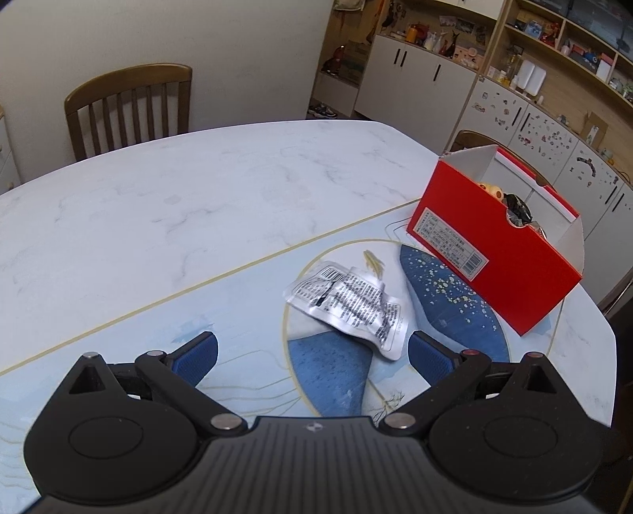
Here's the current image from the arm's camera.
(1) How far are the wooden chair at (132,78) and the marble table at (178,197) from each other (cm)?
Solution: Approximately 72.4 cm.
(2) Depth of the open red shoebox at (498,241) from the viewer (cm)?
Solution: Approximately 27.1 cm.
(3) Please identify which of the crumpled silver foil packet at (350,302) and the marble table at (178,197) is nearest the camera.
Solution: The crumpled silver foil packet.
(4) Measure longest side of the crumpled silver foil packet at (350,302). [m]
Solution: Approximately 0.105 m.
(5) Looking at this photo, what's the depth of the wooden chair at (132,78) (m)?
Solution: Approximately 0.656 m.
